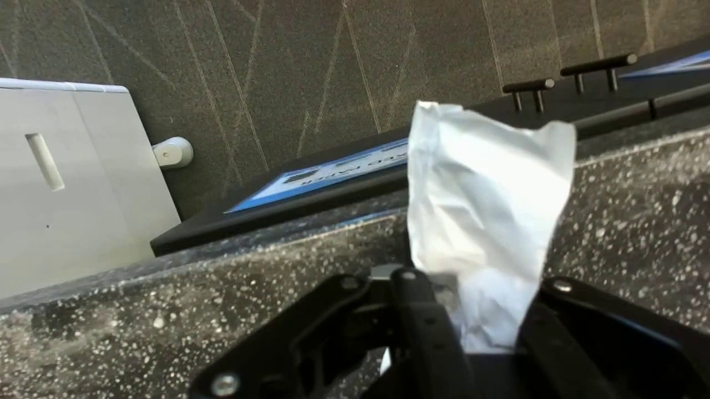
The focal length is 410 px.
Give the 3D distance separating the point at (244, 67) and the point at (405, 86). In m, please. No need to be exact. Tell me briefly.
The estimated distance from the point at (405, 86) to the point at (244, 67) is 0.40 m.
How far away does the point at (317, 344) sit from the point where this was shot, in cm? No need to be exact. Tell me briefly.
In this image, the depth of the point at (317, 344) is roughly 10 cm.
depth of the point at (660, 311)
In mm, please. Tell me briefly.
From the viewpoint of this photo, the point at (660, 311) is 180 mm away.
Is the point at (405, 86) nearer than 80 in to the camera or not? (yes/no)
yes
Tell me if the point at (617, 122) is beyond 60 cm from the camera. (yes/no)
no
